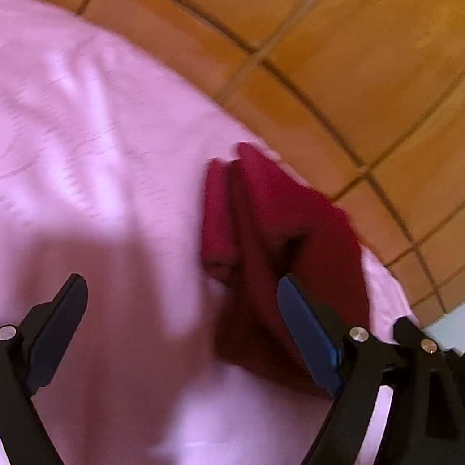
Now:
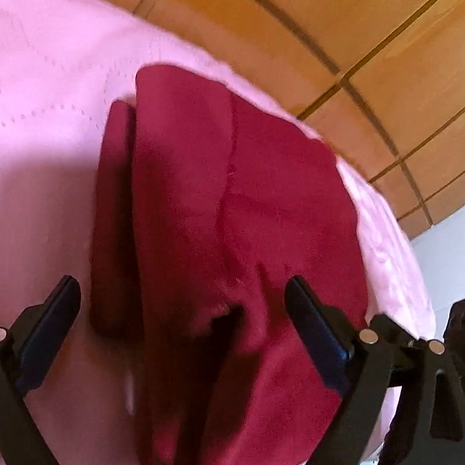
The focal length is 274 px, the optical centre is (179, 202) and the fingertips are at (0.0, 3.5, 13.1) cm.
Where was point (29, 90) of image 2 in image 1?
[160, 136]
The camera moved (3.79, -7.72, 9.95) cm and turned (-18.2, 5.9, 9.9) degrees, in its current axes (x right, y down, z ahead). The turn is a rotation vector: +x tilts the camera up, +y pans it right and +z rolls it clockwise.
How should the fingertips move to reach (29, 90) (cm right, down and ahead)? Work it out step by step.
In image 1: (160, 136)
Lens distortion: too large to triangulate
Depth by eye ≈ 16.8 cm
Right of the camera ≈ -11.1 cm
Down from the camera ≈ -8.2 cm
Offset = (right, down, depth) - fingertips = (-11.1, -8.2, 16.8) - (0.0, 3.5, 13.1) = (-11.1, -11.7, 3.7) cm
Would closing now pinch that exact spot? no
